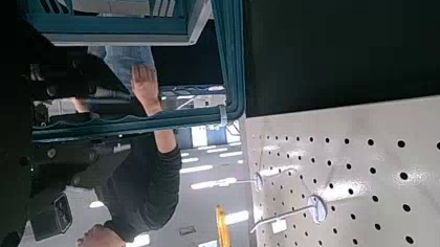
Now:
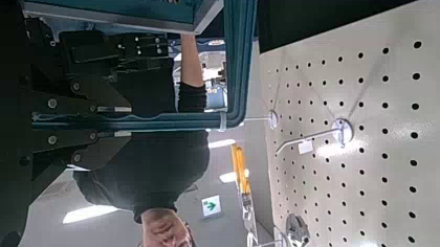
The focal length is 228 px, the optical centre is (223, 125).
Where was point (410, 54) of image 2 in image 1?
[365, 149]
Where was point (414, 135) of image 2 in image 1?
[377, 226]
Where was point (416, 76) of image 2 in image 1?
[372, 170]
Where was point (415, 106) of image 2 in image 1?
[375, 198]
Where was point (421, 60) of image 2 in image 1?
[375, 156]
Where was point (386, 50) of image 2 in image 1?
[347, 141]
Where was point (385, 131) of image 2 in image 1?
[353, 216]
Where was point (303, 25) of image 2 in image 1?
[281, 99]
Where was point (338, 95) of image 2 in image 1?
[312, 172]
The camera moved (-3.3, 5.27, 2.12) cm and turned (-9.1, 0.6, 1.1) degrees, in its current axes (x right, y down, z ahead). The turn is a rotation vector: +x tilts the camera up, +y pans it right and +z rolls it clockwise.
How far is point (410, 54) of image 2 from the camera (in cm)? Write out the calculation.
Same point in image 1: (365, 149)
Lens distortion: small
Without the rotation = (365, 149) rotated by (9.1, -0.6, -1.1) degrees = (361, 110)
Parallax in y = 110 − 54 = 56 px
Pixels from centre = 110 − 125 = -15 px
Depth = (focal length × move down − pixels from centre × move ahead) ÷ parallax = (228 × 5.27 − (-15) × 2.12) ÷ 56 = (1201.56 − (-31.8)) ÷ 56 = 1233.36 ÷ 56 = 22.0 cm
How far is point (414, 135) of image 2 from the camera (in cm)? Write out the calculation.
Same point in image 1: (377, 226)
Lens distortion: small
Without the rotation = (377, 226) rotated by (9.1, -0.6, -1.1) degrees = (367, 182)
Parallax in x = 367 − 414 = -47 px
Pixels from centre = 367 − 223 = 144 px
Depth = (focal length × move right − pixels from centre × move ahead) ÷ parallax = (228 × (-3.3) − 144 × 2.12) ÷ (-47) = (-752.4 − 305.28) ÷ (-47) = -1057.68 ÷ (-47) = 22.5 cm
